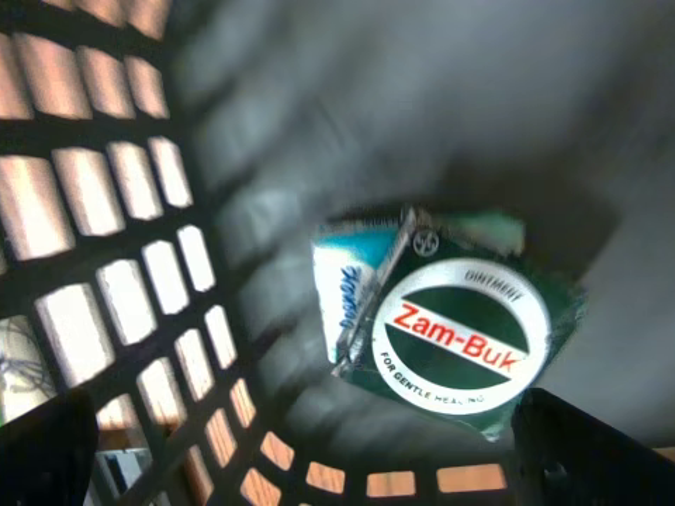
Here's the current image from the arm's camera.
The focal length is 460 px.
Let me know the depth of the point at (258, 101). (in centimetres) Depth: 18.6 cm.
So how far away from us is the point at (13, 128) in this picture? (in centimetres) 10.6 cm or so.
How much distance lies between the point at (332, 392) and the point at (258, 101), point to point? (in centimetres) I get 13.5 cm.
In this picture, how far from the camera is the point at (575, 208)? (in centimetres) I'd say 18.7 cm.
